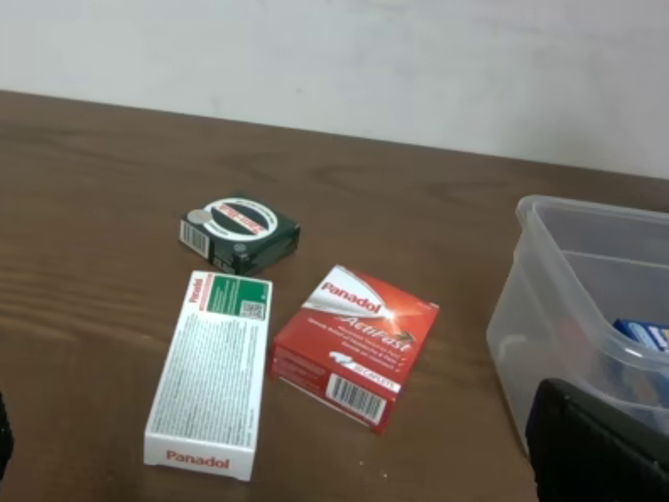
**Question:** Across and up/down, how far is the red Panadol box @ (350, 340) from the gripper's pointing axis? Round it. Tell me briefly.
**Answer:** It's 2 in to the right and 5 in down.

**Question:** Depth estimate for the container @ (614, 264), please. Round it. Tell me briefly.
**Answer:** It's 13 in away.

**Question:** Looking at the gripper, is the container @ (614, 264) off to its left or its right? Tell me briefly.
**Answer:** I'm going with right.

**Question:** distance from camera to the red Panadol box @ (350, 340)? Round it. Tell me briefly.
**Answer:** Estimated at 12 in.

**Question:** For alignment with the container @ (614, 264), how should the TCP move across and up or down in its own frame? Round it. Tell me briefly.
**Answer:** Shift 9 in to the right and 4 in down.

